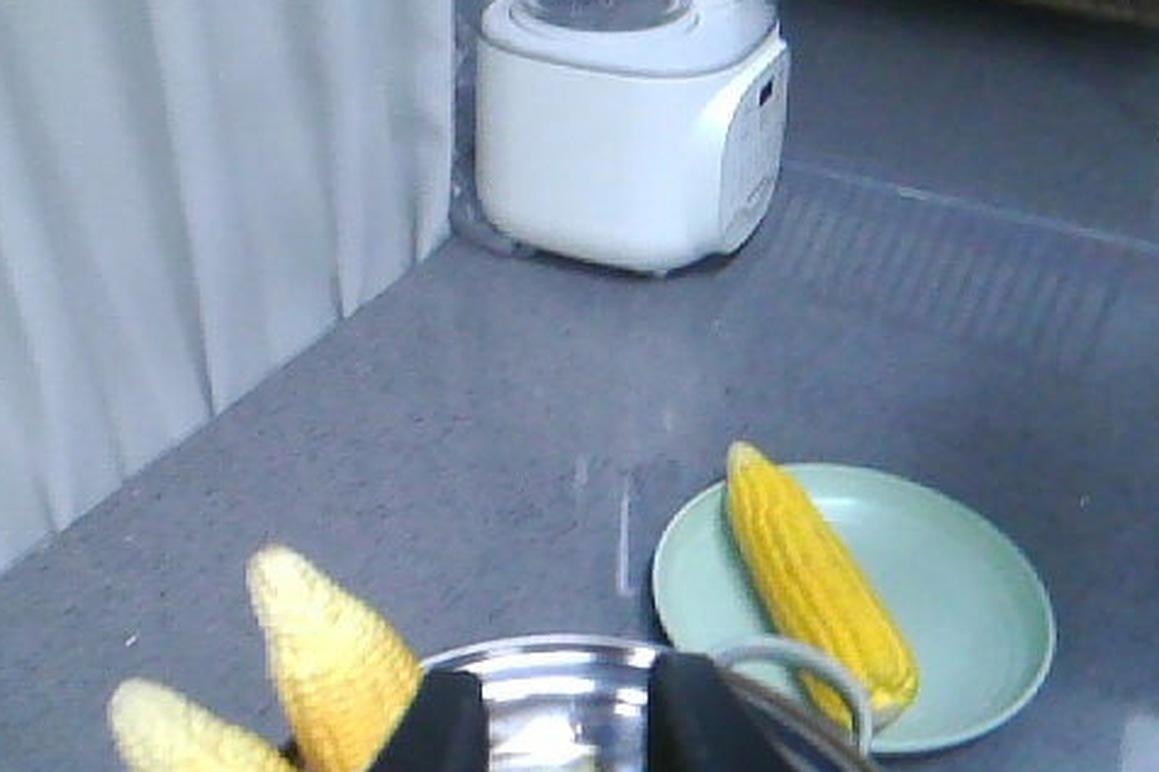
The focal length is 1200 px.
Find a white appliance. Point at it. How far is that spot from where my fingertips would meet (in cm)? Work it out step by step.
Where the fingertips would meet: at (562, 742), depth ≈ 12.0 cm
White appliance: at (634, 54), depth ≈ 80.8 cm
Forward = object depth - fingertip depth = 80.8 - 12.0 = 68.8 cm
Right of the fingertips ≈ 5.0 cm
Down from the fingertips ≈ -29.1 cm
Total distance = √(forward² + right² + down²) = √(68.8² + 5.0² + (-29.1)²) = 74.9 cm
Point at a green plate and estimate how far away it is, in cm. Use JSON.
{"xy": [965, 595], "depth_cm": 64.6}
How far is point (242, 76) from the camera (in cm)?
70.7
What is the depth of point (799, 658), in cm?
46.2
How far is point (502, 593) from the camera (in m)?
0.66
